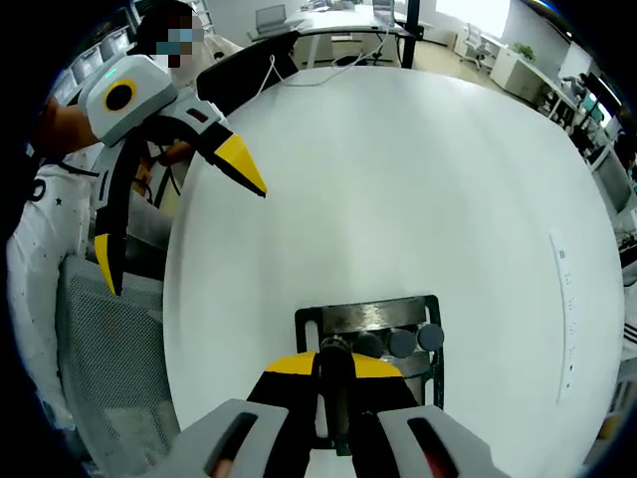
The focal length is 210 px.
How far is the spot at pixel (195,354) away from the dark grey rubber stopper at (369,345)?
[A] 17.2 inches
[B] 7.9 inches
[B] 7.9 inches

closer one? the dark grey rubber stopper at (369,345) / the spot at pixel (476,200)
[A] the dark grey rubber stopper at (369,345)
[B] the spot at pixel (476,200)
[A] the dark grey rubber stopper at (369,345)

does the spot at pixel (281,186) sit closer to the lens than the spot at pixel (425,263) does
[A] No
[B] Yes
[A] No

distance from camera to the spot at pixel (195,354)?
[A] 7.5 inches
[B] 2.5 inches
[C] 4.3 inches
[A] 7.5 inches

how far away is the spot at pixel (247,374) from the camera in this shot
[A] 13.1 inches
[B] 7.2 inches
[B] 7.2 inches

